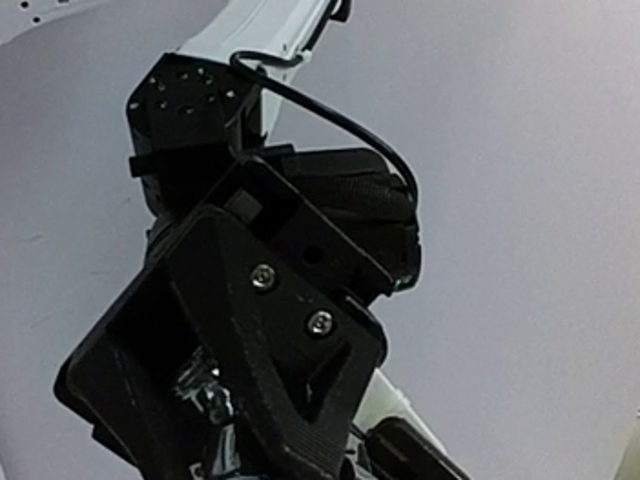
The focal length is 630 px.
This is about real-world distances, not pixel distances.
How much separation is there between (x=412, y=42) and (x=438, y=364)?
408 mm

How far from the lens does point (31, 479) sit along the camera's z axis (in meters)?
0.821

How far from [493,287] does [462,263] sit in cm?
5.7

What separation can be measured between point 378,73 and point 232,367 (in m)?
0.571

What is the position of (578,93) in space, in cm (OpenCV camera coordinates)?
(30.6, -16.9, 68.5)

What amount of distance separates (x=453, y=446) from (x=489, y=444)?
58mm

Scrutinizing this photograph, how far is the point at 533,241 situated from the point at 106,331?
0.672m

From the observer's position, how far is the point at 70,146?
0.644 m

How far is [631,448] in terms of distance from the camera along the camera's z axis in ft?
4.043

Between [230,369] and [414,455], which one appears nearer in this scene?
[230,369]

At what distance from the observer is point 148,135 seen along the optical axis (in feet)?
0.904

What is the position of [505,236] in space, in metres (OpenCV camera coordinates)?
(0.227, -0.004, 0.744)

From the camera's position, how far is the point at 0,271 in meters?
0.688

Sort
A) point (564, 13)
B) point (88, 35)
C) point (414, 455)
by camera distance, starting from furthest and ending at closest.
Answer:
point (564, 13) > point (88, 35) > point (414, 455)

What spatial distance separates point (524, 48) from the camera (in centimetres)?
66.0

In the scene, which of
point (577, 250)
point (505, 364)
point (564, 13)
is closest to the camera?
point (564, 13)

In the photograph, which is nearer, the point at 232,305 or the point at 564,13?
the point at 232,305

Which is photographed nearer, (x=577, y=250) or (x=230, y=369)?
(x=230, y=369)

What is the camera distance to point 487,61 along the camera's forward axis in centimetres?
66.2

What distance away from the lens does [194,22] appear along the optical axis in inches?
24.14

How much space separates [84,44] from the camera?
604 mm

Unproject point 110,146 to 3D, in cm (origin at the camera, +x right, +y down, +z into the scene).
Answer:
(-22.7, -10.2, 65.1)

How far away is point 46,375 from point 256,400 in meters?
0.733
